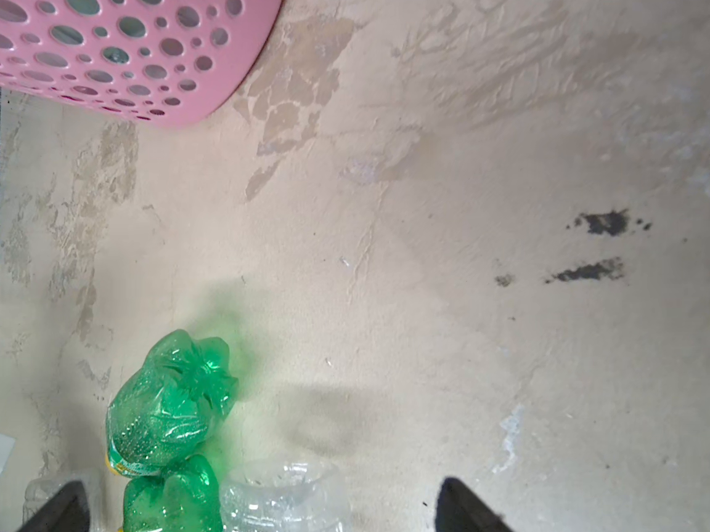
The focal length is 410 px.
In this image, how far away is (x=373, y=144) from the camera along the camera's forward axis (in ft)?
0.754

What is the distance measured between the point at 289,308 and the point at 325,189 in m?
0.070

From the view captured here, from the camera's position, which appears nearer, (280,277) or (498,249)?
(498,249)

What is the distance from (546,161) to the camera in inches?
7.52

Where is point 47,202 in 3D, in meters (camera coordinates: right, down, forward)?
(-0.384, -0.075, 0.450)

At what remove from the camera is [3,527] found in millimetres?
461

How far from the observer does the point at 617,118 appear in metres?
0.181

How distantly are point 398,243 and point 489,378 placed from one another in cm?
7.0

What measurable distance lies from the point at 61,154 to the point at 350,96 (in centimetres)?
40.2

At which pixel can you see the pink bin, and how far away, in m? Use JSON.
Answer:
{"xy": [93, 19], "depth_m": 0.184}

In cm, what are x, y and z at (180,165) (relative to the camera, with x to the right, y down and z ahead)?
(-14.0, -7.6, 31.3)

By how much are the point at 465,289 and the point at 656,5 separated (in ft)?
0.379

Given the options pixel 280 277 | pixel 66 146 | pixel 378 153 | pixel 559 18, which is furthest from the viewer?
pixel 66 146

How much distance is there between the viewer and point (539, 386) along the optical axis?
0.611ft

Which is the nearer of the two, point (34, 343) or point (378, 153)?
point (378, 153)

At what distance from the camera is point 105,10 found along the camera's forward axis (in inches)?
7.23

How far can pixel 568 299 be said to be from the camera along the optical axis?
0.184 metres

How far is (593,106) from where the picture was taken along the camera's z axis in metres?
0.185
